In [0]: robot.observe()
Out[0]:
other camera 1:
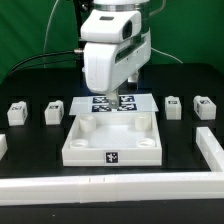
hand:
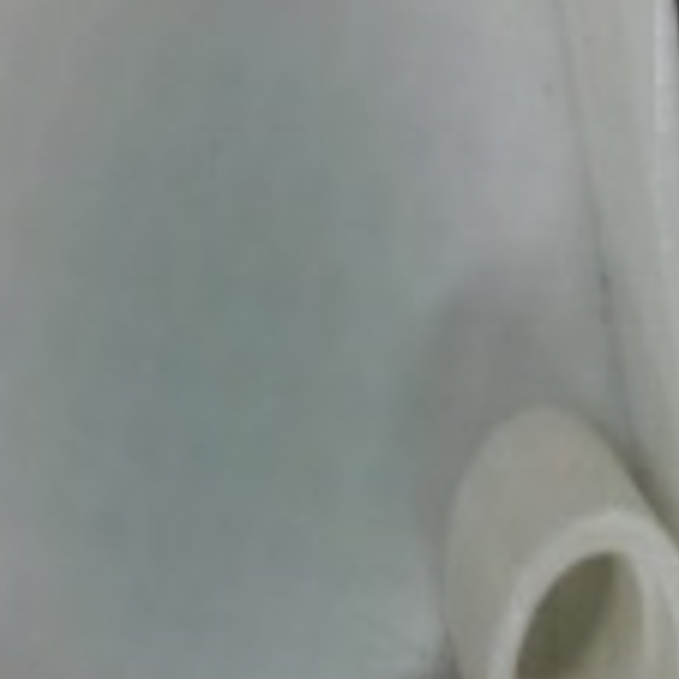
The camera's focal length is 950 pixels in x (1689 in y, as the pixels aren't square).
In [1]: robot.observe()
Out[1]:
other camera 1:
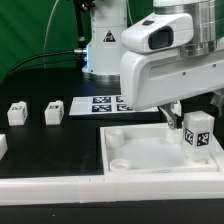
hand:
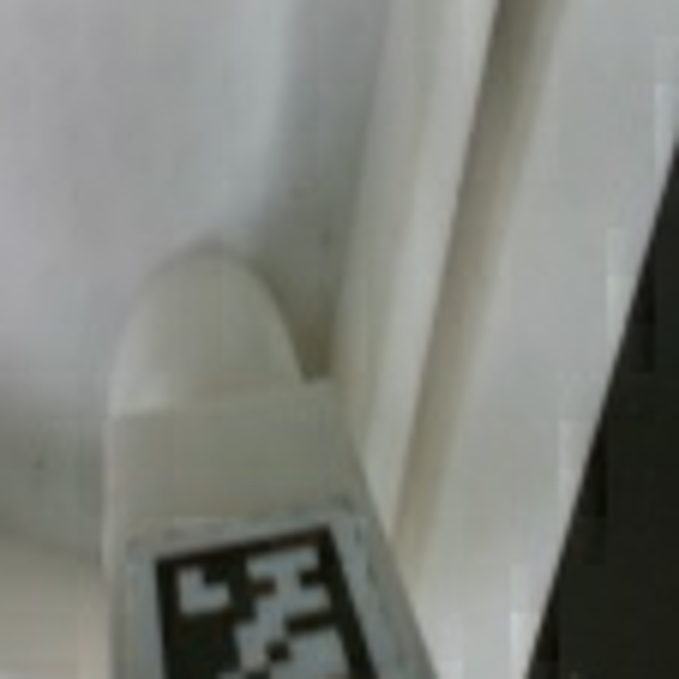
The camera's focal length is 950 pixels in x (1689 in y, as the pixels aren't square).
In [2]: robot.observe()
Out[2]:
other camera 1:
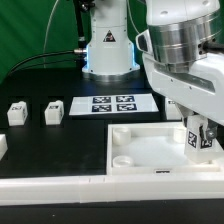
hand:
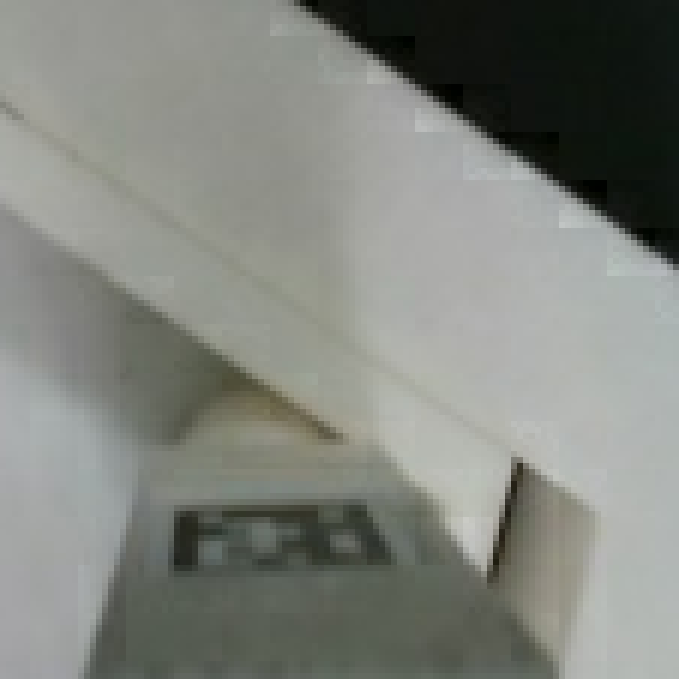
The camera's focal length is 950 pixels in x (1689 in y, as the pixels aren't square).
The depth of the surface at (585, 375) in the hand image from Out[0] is 7 inches.
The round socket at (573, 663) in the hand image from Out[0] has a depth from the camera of 7 inches.
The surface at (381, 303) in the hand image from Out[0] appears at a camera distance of 6 inches.
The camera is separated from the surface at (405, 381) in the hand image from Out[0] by 6 inches.
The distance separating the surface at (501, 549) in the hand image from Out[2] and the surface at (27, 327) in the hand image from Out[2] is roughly 3 inches.
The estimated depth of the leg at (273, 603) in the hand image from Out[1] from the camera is 4 inches.
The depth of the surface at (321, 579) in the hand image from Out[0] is 6 inches.
